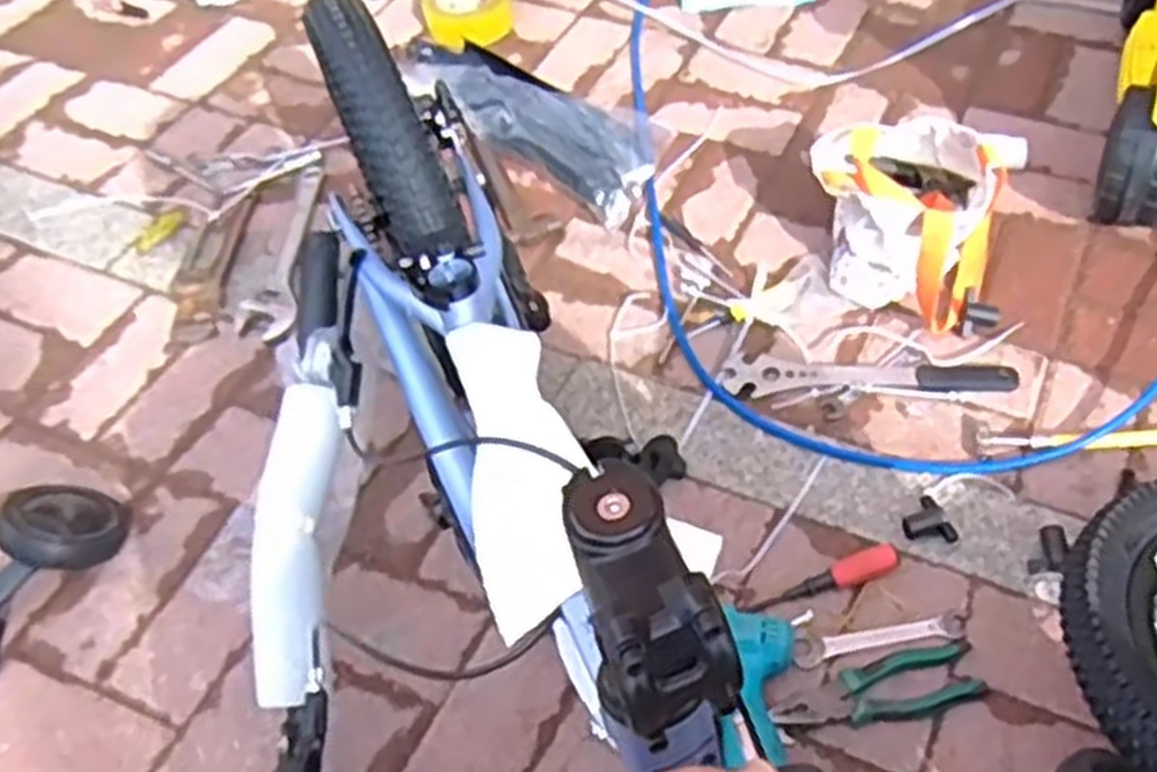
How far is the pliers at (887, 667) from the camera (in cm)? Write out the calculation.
Opposite edges: (777, 725), (983, 680)
Real span across the line of sight ≈ 18.0 cm
Apparent span = √((983 − 777)² + (725 − 680)²) = 211 px
Focal length ≈ 1040 px
Distance = focal length × real span / apparent span = 1040 × 18.0 / 211 = 88.7 cm
